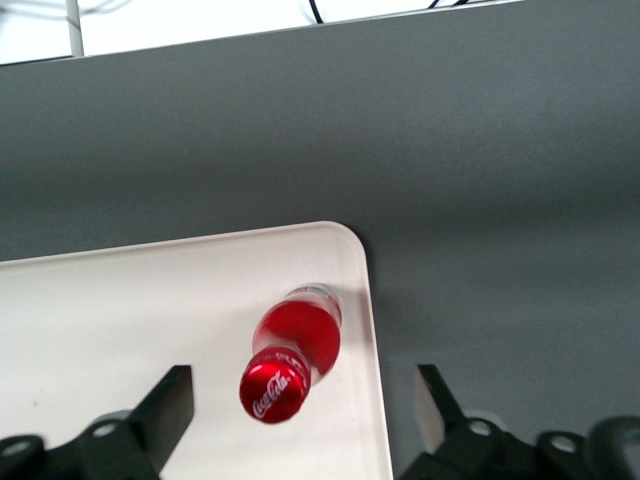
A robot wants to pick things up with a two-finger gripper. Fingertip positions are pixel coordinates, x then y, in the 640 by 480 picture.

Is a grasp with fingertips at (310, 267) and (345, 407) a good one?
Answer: No

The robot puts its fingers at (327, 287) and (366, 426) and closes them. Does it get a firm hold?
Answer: No

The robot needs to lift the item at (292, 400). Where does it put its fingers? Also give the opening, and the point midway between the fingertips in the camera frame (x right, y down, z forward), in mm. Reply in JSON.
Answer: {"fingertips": [[239, 333], [338, 374]], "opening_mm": 50, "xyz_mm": [-17, 54, 182]}

